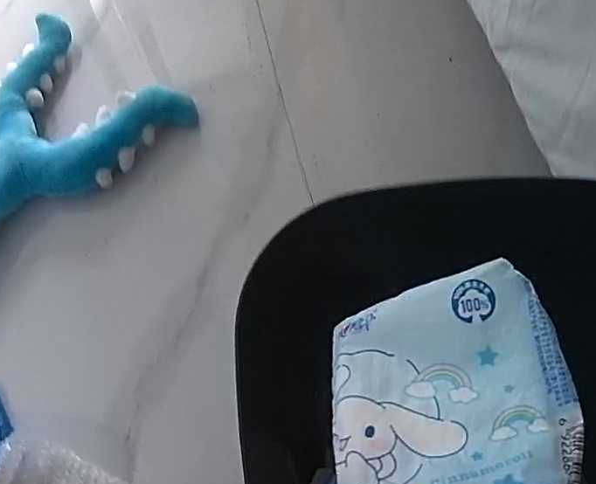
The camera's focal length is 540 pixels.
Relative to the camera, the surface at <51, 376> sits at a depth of 46.3 cm.
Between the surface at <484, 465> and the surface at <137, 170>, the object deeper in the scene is the surface at <137, 170>.
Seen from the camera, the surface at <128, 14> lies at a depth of 60.9 cm.
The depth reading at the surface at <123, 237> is 50.6 cm.
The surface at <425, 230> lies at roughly 19.9 cm from the camera.
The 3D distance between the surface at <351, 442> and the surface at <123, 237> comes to 43.6 cm.
